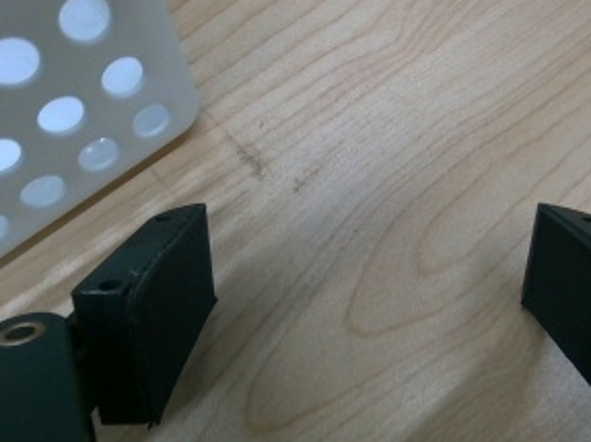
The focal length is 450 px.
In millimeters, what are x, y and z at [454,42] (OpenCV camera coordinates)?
(49, -55, 134)

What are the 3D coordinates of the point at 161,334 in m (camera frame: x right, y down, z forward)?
(-0.021, 0.018, 0.074)

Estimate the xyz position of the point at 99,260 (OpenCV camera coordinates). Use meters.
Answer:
(-0.050, 0.010, 0.119)

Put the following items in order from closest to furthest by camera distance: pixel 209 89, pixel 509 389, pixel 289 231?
pixel 509 389
pixel 289 231
pixel 209 89

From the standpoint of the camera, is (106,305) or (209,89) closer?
(106,305)

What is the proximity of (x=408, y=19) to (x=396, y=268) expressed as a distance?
82mm

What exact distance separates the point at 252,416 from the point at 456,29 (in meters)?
0.124

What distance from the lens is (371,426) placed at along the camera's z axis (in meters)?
0.096

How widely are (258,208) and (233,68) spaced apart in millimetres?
48

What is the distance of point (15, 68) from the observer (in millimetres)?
87

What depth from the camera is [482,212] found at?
0.365 feet

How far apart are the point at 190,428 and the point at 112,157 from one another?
0.069 m

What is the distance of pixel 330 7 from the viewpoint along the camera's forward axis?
144 mm

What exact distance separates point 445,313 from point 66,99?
96mm

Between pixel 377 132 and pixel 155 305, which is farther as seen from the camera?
pixel 377 132

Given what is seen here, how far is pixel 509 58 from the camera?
0.130 m

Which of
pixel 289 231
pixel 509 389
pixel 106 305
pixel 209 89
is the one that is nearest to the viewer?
pixel 106 305

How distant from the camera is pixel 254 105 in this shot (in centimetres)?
13.2

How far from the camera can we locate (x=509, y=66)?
12.8 cm

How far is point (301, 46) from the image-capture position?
0.139 meters

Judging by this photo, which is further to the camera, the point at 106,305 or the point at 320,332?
the point at 320,332

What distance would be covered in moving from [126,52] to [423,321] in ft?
0.292

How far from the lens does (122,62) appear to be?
10.0 cm
